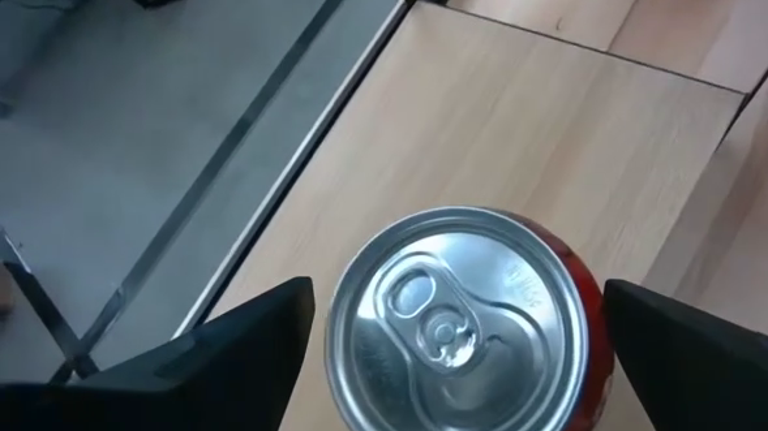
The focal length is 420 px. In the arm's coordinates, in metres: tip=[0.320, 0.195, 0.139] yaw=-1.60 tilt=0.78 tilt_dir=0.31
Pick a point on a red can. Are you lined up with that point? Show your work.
Red can: at (455, 336)
Going straight down, the gripper lands at: (460, 296)
Offset right in the picture ≈ 0.004 m
Offset up in the picture ≈ -0.013 m
Picture right, in the arm's axes = (cos(yaw), sin(yaw)) = (cos(-1.60), sin(-1.60)) = (-0.029, -1.000)
Picture up, in the arm's axes = (-sin(yaw), cos(yaw)) = (1.000, -0.029)
Move = offset right × picture right + offset up × picture up = 0.004 × (-0.029, -1.000) + (-0.013) × (1.000, -0.029) = (-0.013, -0.004) m
Goal = tip + move = (0.320, 0.195) + (-0.013, -0.004) = (0.307, 0.191) m
Distance to move = √((-0.013)² + (-0.004)²) = 0.014 m
Lined up (within 0.02 m)? 0.014 < 0.02, so yes
